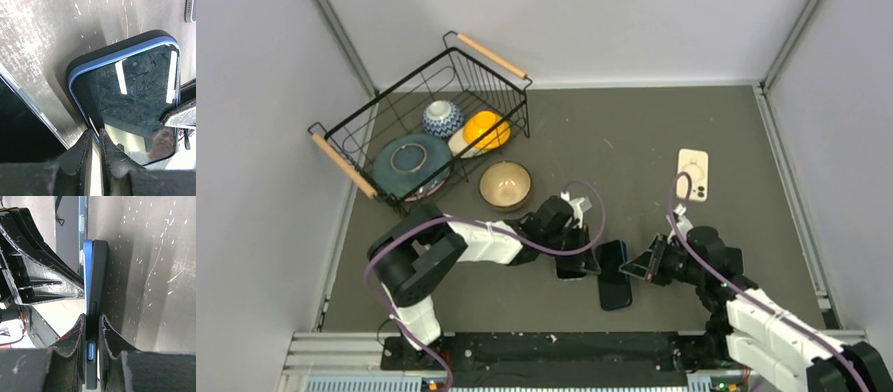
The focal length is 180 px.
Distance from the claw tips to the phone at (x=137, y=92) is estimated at five centimetres.
